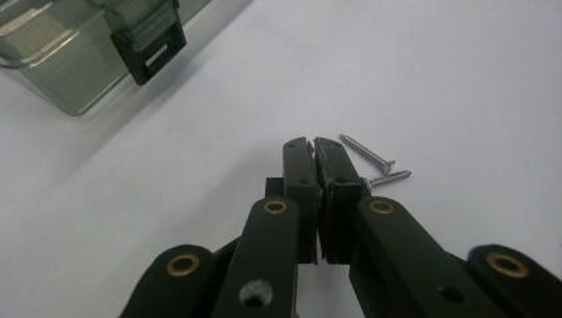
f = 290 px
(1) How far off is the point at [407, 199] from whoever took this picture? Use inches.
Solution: About 4.7 inches from the camera.
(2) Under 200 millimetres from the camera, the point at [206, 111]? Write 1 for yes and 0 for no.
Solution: 1
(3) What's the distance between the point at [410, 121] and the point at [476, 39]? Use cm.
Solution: approx 7.9 centimetres
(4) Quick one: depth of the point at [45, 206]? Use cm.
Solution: I'd estimate 9.8 centimetres.
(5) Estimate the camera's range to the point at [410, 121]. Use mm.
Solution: The depth is 136 millimetres.
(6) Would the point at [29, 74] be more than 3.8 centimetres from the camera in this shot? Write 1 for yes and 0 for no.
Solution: 1
